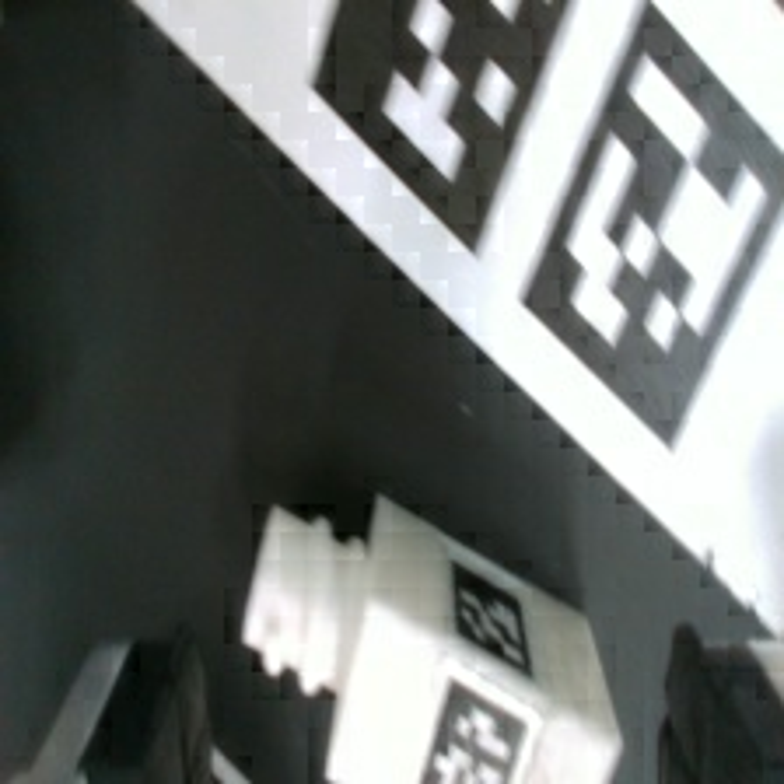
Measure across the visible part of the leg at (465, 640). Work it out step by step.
True size ≈ 9.1 cm
Edge pixels: (246, 640), (593, 640)
Size in the image = 593 − 246 = 347 px
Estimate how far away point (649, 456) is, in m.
0.149
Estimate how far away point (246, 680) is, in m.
0.165
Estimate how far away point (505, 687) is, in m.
0.129
